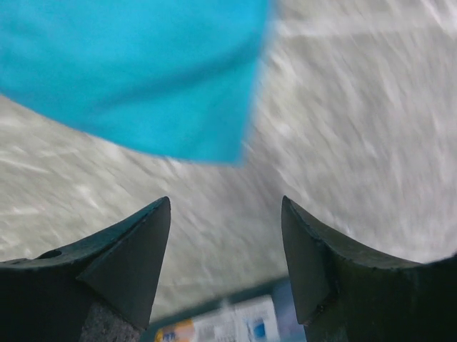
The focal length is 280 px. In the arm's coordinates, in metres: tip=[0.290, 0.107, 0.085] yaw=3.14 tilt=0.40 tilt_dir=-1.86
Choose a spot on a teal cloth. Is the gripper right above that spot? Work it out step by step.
Teal cloth: at (151, 76)
Where the gripper would land: (216, 147)
Gap right in the picture ≈ -0.041 m
Gap up in the picture ≈ 0.054 m
Picture right, in the arm's axes = (cos(yaw), sin(yaw)) = (cos(3.14), sin(3.14)) = (-1.000, 0.002)
Picture up, in the arm's axes = (-sin(yaw), cos(yaw)) = (-0.002, -1.000)
Move = gap right × picture right + gap up × picture up = -0.041 × (-1.000, 0.002) + 0.054 × (-0.002, -1.000) = (0.041, -0.054) m
Goal = tip + move = (0.290, 0.107) + (0.041, -0.054) = (0.331, 0.053) m
Length of the move = √(0.041² + (-0.054)²) = 0.068 m
Lined up (within 0.02 m)? 0.068 ≥ 0.02, so no
